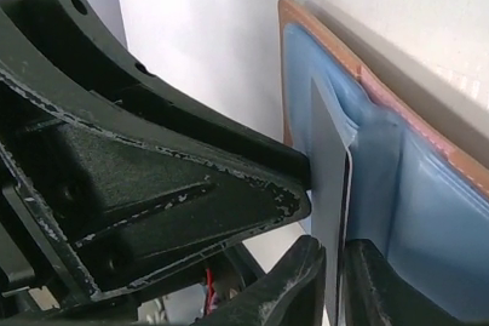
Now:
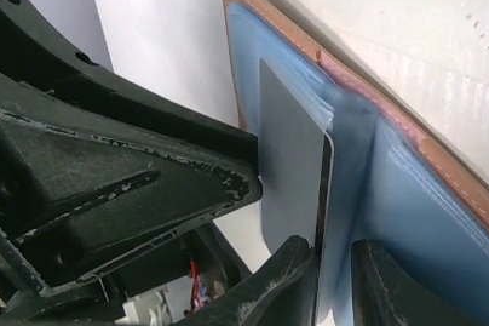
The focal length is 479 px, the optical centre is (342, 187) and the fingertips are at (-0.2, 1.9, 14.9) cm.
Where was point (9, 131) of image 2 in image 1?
[75, 138]
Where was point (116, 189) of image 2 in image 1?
[173, 199]
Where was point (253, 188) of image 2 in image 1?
[303, 205]
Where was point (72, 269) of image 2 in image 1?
[122, 275]
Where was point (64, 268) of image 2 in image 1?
[115, 273]
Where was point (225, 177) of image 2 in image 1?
[278, 193]
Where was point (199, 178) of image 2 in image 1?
[252, 193]
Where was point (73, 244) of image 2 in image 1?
[123, 250]
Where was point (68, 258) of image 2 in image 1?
[119, 264]
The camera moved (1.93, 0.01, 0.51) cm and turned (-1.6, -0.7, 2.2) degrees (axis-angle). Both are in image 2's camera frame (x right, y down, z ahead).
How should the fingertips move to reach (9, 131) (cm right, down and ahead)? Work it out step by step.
Same point in image 1: (75, 138)
Lens distortion: small
Without the rotation = (75, 138) rotated by (1.6, 0.7, -2.2) degrees = (80, 135)
Parallax in x = 80 - 9 = 71 px
Pixels from centre = 80 - 342 = -262 px
Depth = (focal length * move right - pixels from centre * move ahead) / parallax = (479 * 1.93 - (-262) * 0.51) / 71 = (924.47 - (-133.62)) / 71 = 1058.09 / 71 = 14.9 cm
Right of the camera ≈ -10.5 cm
Down from the camera ≈ -1.8 cm
From the fingertips = (right, down, depth) - fingertips = (-10.5, -1.8, 14.9) - (-0.2, 1.9, 14.9) = (-10.3, -3.7, 0.0) cm
Between the fingers? no
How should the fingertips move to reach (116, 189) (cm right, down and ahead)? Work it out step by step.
Same point in image 1: (173, 199)
Lens distortion: small
Without the rotation = (173, 199) rotated by (1.6, 0.7, -2.2) degrees = (180, 192)
Parallax in x = 180 - 116 = 64 px
Pixels from centre = 180 - 342 = -162 px
Depth = (focal length * move right - pixels from centre * move ahead) / parallax = (479 * 1.93 - (-162) * 0.51) / 64 = (924.47 - (-82.62)) / 64 = 1007.09 / 64 = 15.7 cm
Right of the camera = (x - centre x) * depth / focal length = (116 - 342) * 15.7 / 479 = -7.4 cm
Down from the camera = (y - centre y) * depth / focal length = (189 - 187) * 15.7 / 479 = 0.1 cm
From the fingertips = (right, down, depth) - fingertips = (-7.4, 0.1, 15.7) - (-0.2, 1.9, 14.9) = (-7.2, -1.8, 0.8) cm
Between the fingers? no
